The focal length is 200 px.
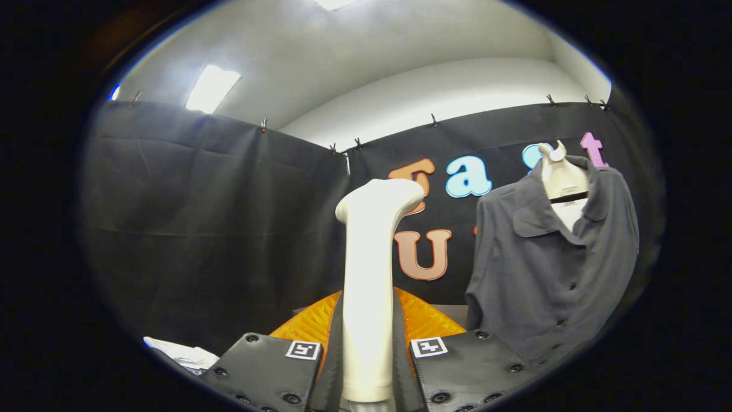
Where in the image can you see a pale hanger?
[558,174]

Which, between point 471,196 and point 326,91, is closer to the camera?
point 471,196

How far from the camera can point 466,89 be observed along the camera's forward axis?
1.458 meters

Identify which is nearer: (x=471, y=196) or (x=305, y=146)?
(x=471, y=196)

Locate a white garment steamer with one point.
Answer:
(368, 285)

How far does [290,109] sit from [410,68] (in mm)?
1730

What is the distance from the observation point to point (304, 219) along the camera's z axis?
0.989 metres

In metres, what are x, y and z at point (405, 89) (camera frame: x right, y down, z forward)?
(0.426, -1.473, 1.801)

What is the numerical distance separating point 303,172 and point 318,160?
0.178 m

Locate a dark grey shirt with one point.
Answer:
(549, 267)

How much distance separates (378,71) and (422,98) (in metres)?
0.731

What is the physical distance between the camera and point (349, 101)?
7.084 ft

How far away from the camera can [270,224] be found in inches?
32.04

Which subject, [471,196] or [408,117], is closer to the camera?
[471,196]

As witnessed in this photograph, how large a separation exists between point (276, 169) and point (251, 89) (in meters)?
1.928

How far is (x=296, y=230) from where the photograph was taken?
93.1cm

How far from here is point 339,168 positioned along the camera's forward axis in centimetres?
132.5

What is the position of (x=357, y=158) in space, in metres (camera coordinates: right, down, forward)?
(-0.058, -0.388, 1.365)

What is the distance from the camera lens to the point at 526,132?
732mm

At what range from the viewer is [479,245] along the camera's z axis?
0.376 m
